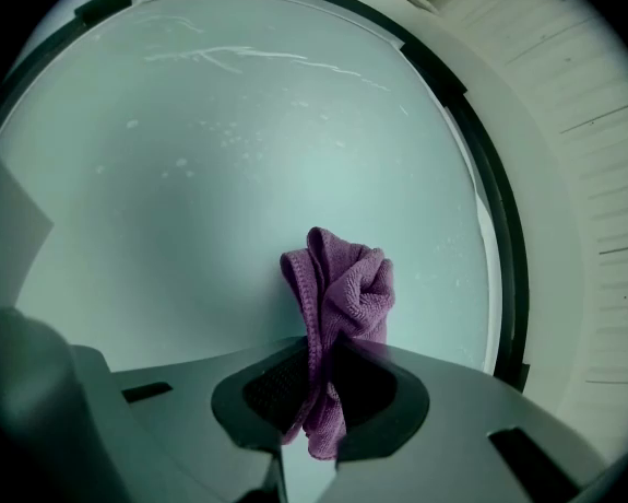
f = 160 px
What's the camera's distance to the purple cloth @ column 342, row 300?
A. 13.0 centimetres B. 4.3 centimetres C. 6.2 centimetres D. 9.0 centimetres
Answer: D.
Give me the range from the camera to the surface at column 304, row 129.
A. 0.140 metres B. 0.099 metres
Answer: A.
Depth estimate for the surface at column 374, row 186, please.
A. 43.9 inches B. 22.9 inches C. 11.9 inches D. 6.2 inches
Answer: D.
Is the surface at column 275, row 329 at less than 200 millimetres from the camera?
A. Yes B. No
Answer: A.
